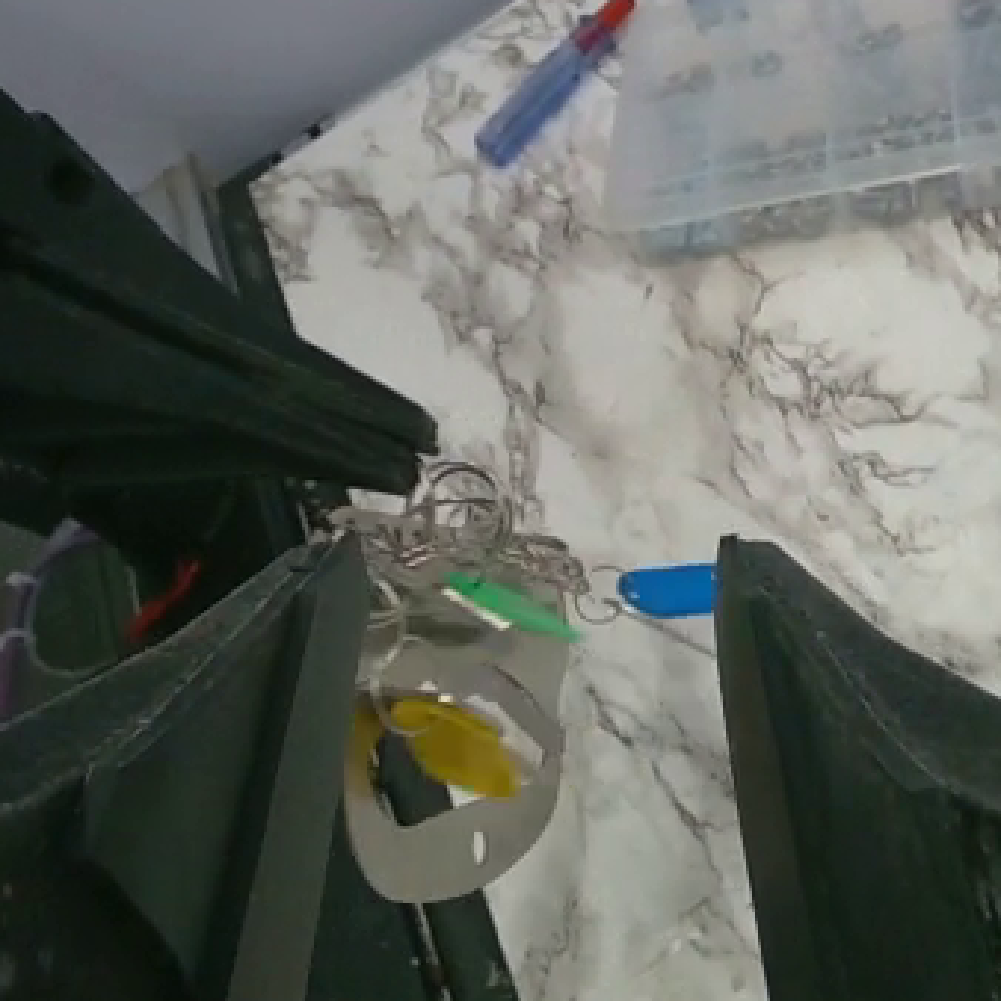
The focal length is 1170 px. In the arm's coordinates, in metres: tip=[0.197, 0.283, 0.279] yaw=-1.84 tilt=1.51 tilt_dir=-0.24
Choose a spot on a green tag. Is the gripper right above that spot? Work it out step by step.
Green tag: at (499, 605)
Spot straight below the gripper: (893, 963)
Error right in the image: about -0.037 m
Error up in the image: about 0.033 m
Image right, in the arm's axes = (cos(yaw), sin(yaw)) = (cos(-1.84), sin(-1.84)) = (-0.266, -0.964)
Image up, in the arm's axes = (-sin(yaw), cos(yaw)) = (0.964, -0.266)
Move = error right * image right + error up * image up = -0.037 * (-0.266, -0.964) + 0.033 * (0.964, -0.266) = (0.042, 0.027) m
Target = tip + move = (0.197, 0.283) + (0.042, 0.027) = (0.239, 0.310) m
Distance to move = sqrt(0.042^2 + 0.027^2) = 0.050 m
Lined up (within 0.02 m)? 0.050 >= 0.02, so no
